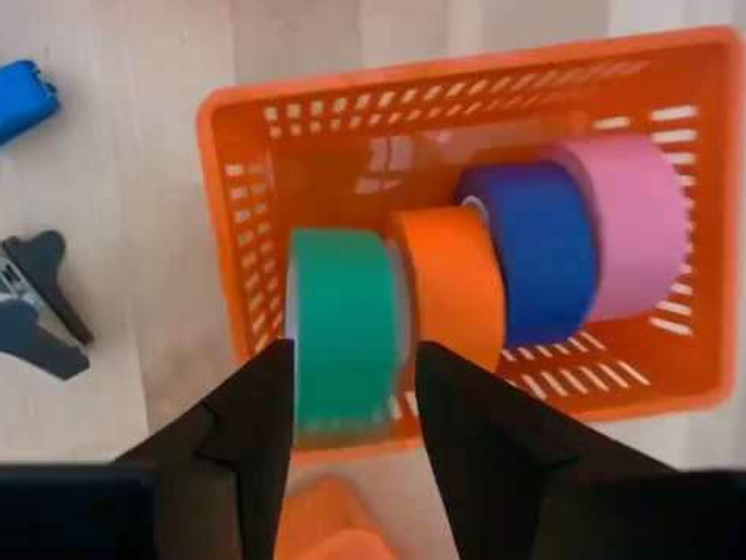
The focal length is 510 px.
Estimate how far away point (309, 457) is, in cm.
14.5
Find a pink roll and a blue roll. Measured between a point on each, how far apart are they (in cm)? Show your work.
Pink roll: at (621, 170), depth ≈ 14.3 cm
Blue roll: at (525, 195), depth ≈ 14.8 cm
Gap in the image plane ≈ 2.7 cm
Depth gap = 14.8 - 14.3 = 0.5 cm
Distance = √(gap in the image plane² + depth gap²) = √(2.7² + 0.5²) = 2.7 cm
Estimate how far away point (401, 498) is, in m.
0.224
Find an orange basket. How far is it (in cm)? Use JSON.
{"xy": [334, 148], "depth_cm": 19.1}
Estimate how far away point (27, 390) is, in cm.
20.9
